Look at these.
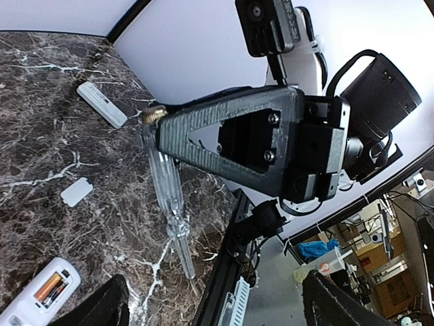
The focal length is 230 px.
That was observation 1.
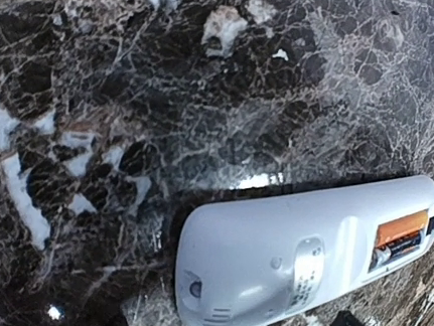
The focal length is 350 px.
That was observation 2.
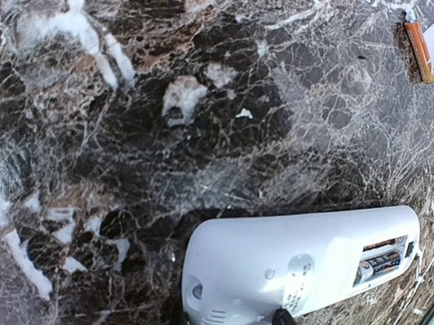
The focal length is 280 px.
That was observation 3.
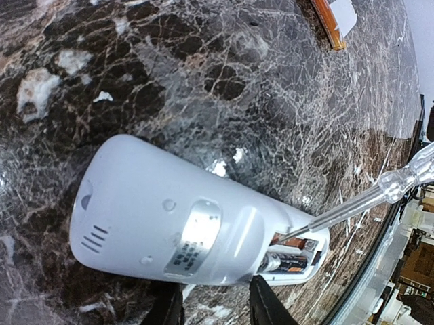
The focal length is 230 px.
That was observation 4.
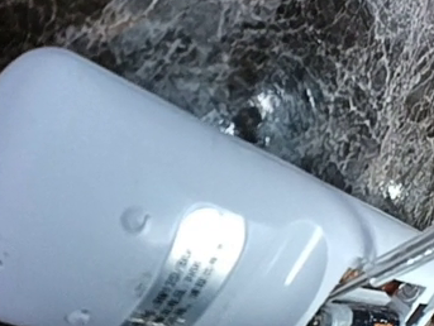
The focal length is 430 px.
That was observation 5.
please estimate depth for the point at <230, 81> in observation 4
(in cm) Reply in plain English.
The point at <230, 81> in observation 4 is at a depth of 9.1 cm.
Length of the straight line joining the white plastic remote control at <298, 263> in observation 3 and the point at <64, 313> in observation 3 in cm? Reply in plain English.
The white plastic remote control at <298, 263> in observation 3 and the point at <64, 313> in observation 3 are 8.3 cm apart.
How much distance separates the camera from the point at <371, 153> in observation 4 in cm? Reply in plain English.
The point at <371, 153> in observation 4 appears at a camera distance of 19.4 cm.
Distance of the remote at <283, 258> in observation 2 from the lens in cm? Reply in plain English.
The depth of the remote at <283, 258> in observation 2 is 9.6 cm.
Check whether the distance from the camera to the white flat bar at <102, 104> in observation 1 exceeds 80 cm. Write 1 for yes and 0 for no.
0
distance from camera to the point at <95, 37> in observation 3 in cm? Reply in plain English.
From the lens, the point at <95, 37> in observation 3 is about 7.1 cm away.
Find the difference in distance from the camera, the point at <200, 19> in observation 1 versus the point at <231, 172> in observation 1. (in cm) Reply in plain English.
From the viewpoint, the point at <200, 19> in observation 1 is farther than the point at <231, 172> in observation 1 by approximately 52.8 cm.
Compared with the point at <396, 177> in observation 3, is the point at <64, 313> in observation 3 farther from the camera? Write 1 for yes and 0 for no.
0
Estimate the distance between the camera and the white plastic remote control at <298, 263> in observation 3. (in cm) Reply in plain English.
The z-distance from the camera to the white plastic remote control at <298, 263> in observation 3 is 8.8 cm.
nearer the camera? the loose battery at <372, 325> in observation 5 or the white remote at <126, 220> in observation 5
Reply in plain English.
Comparing how far the loose battery at <372, 325> in observation 5 and the white remote at <126, 220> in observation 5 are from the camera, the nearer is the white remote.
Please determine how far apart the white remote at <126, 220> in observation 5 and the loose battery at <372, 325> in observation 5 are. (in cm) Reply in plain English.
Taking depth into account, the white remote at <126, 220> in observation 5 and the loose battery at <372, 325> in observation 5 are 7.6 cm apart.
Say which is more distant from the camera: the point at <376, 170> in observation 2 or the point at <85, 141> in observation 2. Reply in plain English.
Comparing the point at <376, 170> in observation 2 with the point at <85, 141> in observation 2, the object at greater depth is the point at <376, 170> in observation 2.
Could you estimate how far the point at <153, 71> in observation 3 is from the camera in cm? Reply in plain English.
From the look of it, the point at <153, 71> in observation 3 is 8.0 cm from the camera.
